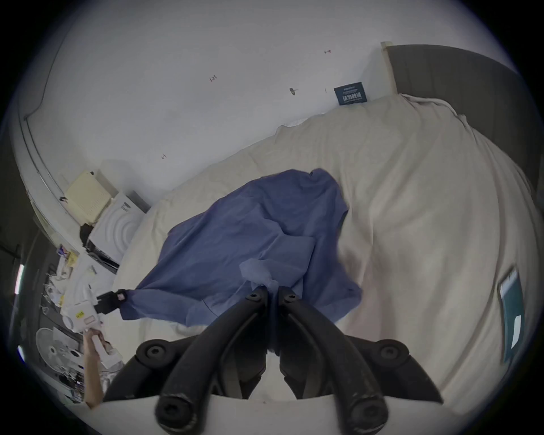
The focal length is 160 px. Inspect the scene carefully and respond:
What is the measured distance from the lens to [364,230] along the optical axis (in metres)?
0.235

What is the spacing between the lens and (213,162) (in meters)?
1.014

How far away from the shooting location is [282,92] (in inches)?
27.20

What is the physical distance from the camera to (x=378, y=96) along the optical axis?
620 mm

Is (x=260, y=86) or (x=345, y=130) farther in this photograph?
(x=260, y=86)

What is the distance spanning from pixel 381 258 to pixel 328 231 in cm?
9.6

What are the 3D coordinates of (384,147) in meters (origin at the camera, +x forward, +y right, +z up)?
(0.323, 0.289, 0.180)

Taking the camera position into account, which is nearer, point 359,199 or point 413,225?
point 413,225

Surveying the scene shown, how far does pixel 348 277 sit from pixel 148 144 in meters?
1.381

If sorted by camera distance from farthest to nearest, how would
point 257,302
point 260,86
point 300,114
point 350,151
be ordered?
point 300,114 → point 260,86 → point 350,151 → point 257,302

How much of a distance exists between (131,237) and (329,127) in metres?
1.621

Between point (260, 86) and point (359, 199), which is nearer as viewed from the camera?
point (359, 199)

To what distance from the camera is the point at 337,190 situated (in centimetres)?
30.1

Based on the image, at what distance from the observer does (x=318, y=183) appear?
33.6cm

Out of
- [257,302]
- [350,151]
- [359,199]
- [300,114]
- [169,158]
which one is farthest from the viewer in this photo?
[169,158]

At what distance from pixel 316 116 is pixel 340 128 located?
27.7cm

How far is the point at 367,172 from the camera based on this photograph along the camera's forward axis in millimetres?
305

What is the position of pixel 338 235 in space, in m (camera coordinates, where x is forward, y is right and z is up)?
(0.251, 0.110, -0.030)

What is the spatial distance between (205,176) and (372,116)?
0.870 meters

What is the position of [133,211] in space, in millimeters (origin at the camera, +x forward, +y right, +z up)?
(1128, -1273, 57)

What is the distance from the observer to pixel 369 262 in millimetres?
208

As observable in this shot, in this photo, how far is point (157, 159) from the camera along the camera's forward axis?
0.986 metres

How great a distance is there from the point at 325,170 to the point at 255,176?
0.826 ft
